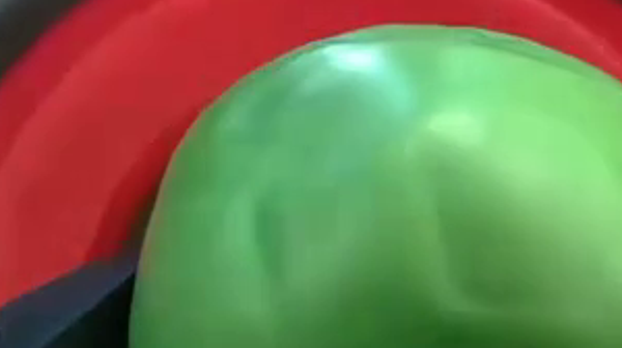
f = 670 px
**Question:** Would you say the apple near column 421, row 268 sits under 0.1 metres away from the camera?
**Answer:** yes

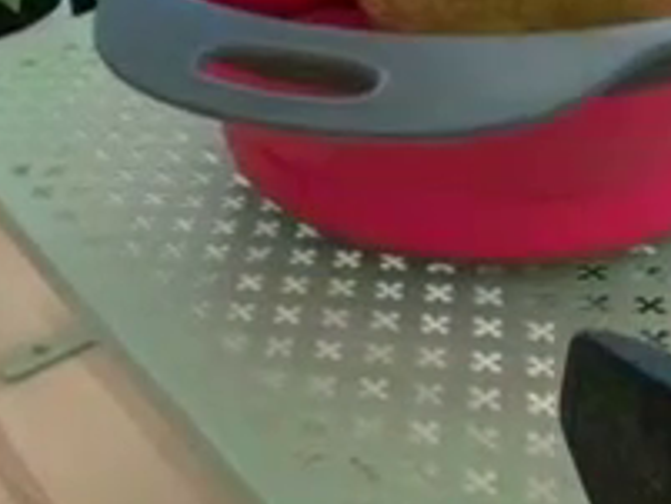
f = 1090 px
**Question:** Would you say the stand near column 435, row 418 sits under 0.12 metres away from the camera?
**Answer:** no

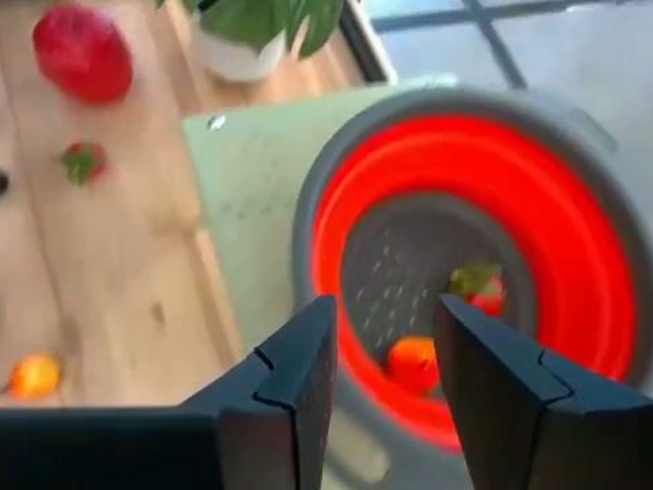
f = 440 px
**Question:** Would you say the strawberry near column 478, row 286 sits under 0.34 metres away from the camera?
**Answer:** yes

